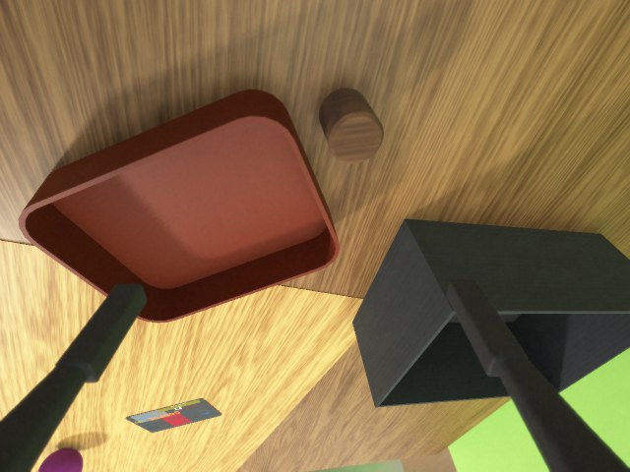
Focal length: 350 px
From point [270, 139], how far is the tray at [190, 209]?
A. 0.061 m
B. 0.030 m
A. 0.061 m
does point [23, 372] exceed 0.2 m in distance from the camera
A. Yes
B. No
A. Yes
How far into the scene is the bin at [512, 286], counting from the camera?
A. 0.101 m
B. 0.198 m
B. 0.198 m
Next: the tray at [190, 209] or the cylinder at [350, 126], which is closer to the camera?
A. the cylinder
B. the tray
A. the cylinder
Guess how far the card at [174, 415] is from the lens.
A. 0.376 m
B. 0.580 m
A. 0.376 m
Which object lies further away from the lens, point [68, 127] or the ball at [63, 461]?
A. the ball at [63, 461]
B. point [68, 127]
A. the ball at [63, 461]
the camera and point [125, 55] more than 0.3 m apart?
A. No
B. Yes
A. No
